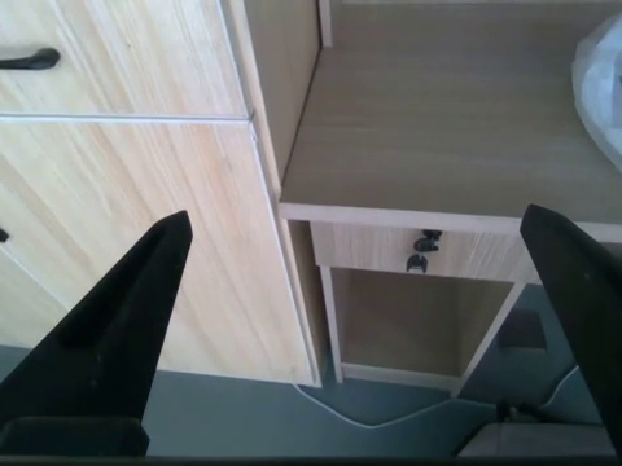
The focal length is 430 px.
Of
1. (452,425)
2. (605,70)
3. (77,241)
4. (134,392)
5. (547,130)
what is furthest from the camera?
(452,425)

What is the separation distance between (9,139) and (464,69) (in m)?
0.567

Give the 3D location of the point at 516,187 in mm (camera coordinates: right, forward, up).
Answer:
(220, 447, 49)

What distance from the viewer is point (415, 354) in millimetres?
909

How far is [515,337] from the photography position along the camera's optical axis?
3.331 ft

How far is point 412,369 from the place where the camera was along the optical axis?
0.890 m

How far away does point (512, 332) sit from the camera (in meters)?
1.026

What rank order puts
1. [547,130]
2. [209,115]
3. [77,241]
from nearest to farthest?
[209,115], [547,130], [77,241]

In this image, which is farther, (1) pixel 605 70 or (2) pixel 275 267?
(2) pixel 275 267

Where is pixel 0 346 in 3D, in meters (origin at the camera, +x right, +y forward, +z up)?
(-0.903, 1.211, -0.330)

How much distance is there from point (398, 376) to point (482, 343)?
10.52 inches

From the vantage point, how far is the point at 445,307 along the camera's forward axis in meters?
0.972

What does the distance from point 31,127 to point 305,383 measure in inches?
28.76

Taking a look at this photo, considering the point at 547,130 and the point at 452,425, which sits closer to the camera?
the point at 547,130

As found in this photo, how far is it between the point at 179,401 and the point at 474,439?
0.696 meters

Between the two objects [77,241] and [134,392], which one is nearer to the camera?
[134,392]

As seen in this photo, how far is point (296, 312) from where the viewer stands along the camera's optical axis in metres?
0.665

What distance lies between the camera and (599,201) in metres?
0.426

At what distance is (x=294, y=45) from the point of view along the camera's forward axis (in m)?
0.480

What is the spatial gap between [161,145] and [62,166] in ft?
0.449

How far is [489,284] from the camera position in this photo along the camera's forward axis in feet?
2.292

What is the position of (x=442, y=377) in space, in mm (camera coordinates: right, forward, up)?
(283, 893, -311)

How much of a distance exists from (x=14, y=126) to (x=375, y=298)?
2.557 feet
